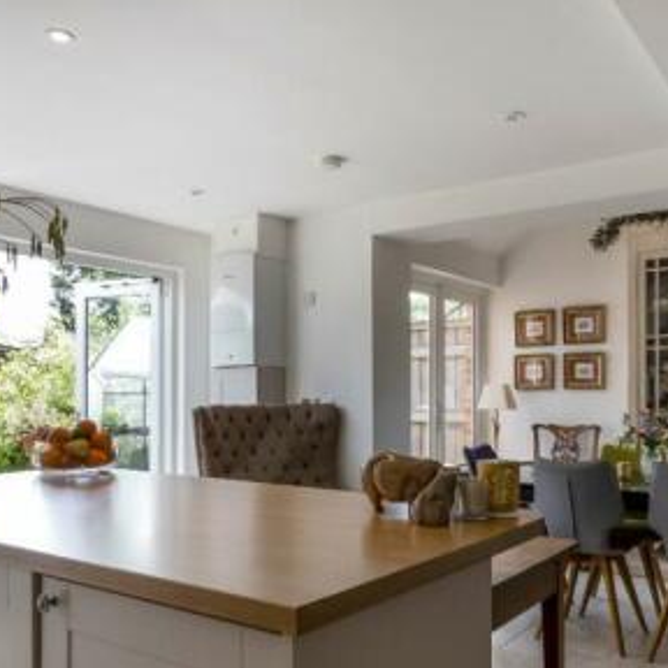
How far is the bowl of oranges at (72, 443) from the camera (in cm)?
251.2
